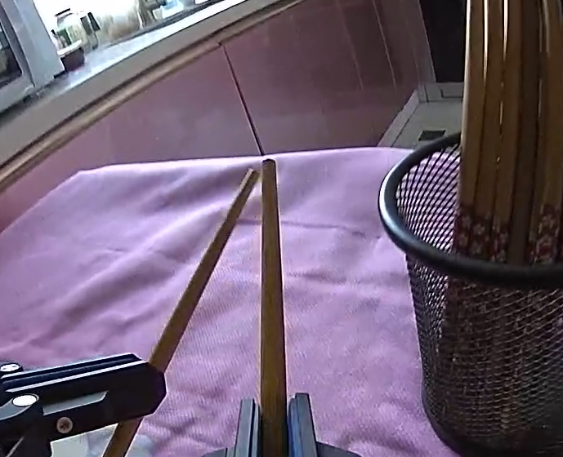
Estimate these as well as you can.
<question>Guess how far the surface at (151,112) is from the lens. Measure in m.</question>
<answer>0.883 meters.</answer>
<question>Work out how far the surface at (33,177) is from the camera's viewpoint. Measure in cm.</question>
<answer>67.9 centimeters.</answer>
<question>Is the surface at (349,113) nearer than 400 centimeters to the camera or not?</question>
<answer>Yes.</answer>
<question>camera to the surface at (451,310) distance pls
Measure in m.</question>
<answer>0.134 meters.</answer>
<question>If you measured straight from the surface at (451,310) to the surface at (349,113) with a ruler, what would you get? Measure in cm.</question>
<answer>159.5 centimeters.</answer>
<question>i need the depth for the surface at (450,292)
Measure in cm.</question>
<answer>13.0 centimeters.</answer>
